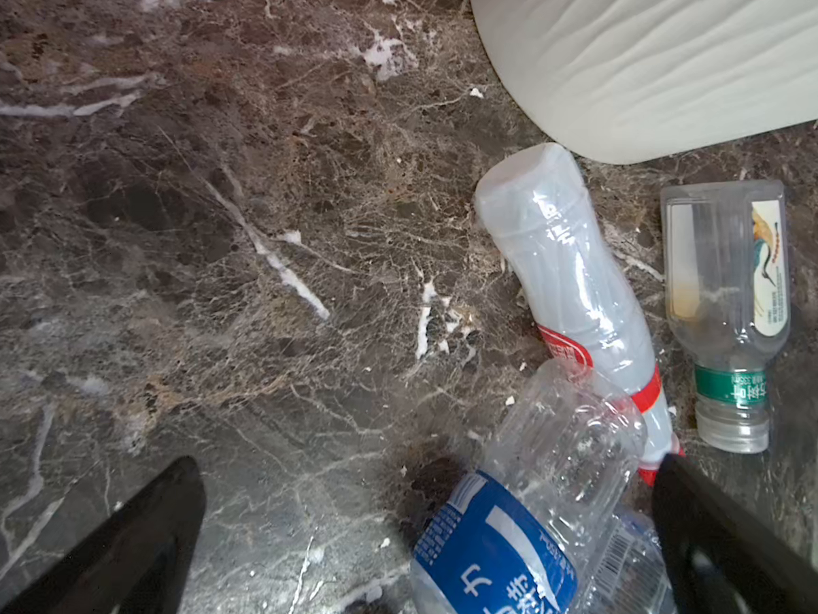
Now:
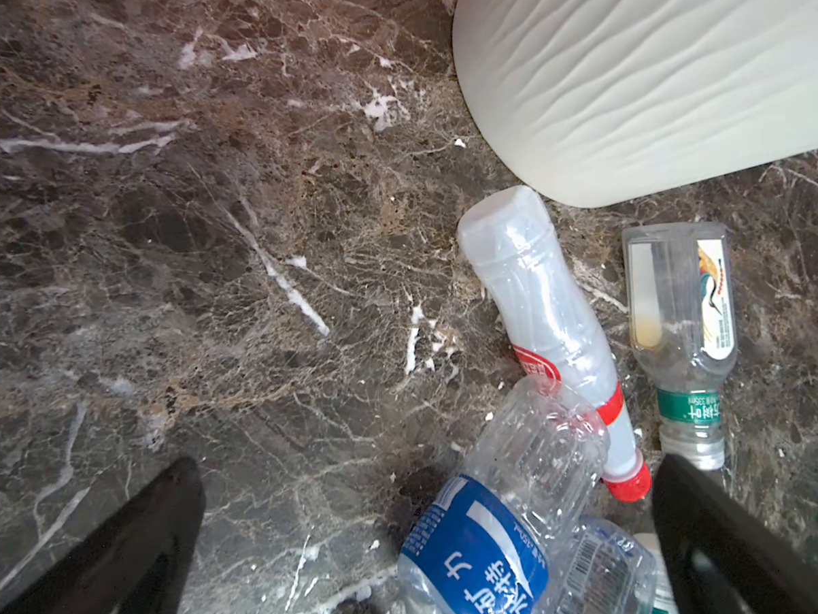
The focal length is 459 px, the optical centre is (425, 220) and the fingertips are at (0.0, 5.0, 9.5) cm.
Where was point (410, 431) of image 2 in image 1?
[422, 421]
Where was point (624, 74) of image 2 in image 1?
[679, 7]
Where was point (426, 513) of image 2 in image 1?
[440, 513]
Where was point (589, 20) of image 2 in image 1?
out of view
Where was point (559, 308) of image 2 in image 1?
[593, 285]
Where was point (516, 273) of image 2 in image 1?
[544, 246]
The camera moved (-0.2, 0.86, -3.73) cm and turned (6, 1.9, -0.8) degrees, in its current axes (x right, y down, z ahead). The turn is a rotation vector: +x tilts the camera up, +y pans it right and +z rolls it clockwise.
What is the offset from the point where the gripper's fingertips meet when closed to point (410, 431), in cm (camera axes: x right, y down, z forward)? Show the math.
Match in image 1: (422, 421)
Lens distortion: small
Without the rotation = (422, 421) rotated by (-6, -1.9, 0.8) degrees = (403, 481)
Shift in y = 481 - 431 = 50 px
Pixels from centre = 481 - 220 = 261 px
Depth = (focal length * move down - pixels from centre * move ahead) / shift = (459 * 0.86 - 261 * (-3.73)) / 50 = (394.74 - (-973.53)) / 50 = 1368.27 / 50 = 27.4 cm
Right of the camera ≈ -0.9 cm
Down from the camera ≈ 11.8 cm
Offset = (right, down, depth) - fingertips = (-0.9, 11.8, 27.4) - (0.0, 5.0, 9.5) = (-0.9, 6.8, 17.9) cm
If I closed now, would that point be between the fingertips? no
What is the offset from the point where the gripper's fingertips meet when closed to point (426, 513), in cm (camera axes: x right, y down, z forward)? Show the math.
Match in image 1: (440, 513)
Lens distortion: small
Without the rotation = (440, 513) rotated by (-6, -1.9, 0.8) degrees = (421, 586)
Shift in y = 586 - 513 = 73 px
Pixels from centre = 586 - 220 = 366 px
Depth = (focal length * move down - pixels from centre * move ahead) / shift = (459 * 0.86 - 366 * (-3.73)) / 73 = (394.74 - (-1365.18)) / 73 = 1759.92 / 73 = 24.1 cm
Right of the camera ≈ 0.0 cm
Down from the camera ≈ 14.4 cm
Offset = (right, down, depth) - fingertips = (0.0, 14.4, 24.1) - (0.0, 5.0, 9.5) = (0.0, 9.4, 14.6) cm
If I closed now, would that point be between the fingertips? no
